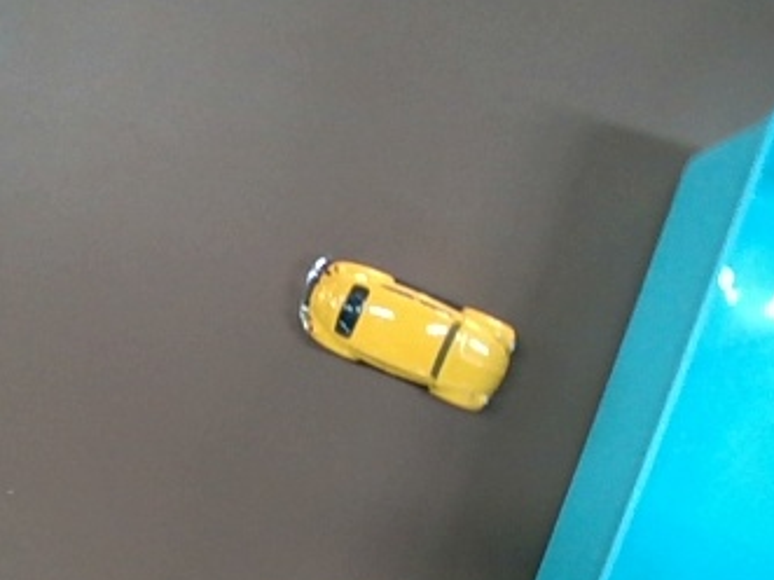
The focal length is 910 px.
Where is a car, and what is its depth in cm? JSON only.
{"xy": [405, 330], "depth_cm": 44.3}
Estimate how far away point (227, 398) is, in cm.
48.2
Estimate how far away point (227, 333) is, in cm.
47.6
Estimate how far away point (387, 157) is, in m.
0.458
